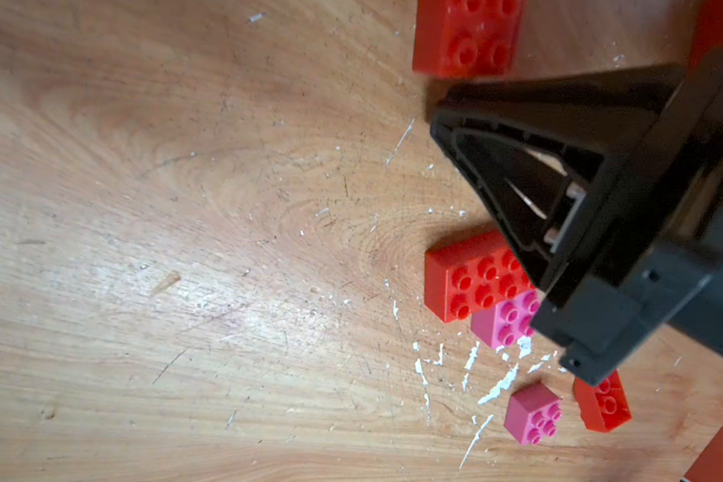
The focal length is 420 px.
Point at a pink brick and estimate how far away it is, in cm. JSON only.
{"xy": [532, 416], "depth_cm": 29.7}
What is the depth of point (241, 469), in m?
0.223
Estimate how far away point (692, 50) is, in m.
0.235
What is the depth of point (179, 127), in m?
0.142
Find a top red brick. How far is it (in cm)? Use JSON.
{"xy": [469, 6], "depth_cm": 15.7}
